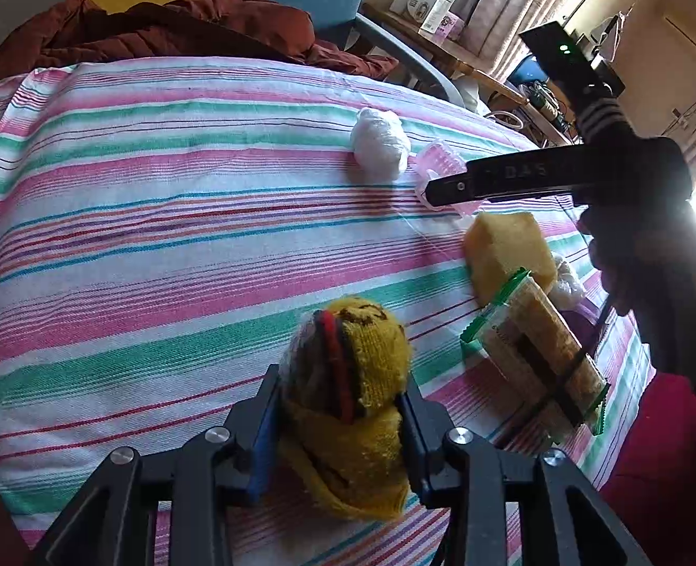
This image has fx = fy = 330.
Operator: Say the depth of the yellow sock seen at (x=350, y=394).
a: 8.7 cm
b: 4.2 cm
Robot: a
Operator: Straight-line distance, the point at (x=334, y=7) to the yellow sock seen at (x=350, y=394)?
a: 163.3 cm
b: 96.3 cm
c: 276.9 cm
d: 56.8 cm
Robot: b
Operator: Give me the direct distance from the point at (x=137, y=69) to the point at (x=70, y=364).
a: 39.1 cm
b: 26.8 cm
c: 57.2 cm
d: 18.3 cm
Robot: b
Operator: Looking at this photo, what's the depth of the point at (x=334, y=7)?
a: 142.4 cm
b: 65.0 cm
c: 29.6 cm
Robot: b
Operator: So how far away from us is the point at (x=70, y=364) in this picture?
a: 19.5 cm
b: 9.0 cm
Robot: b
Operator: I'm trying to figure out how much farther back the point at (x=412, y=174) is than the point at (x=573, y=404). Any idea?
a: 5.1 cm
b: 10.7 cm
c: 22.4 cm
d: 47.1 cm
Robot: b
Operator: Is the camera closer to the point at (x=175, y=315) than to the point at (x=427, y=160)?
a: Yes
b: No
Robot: a
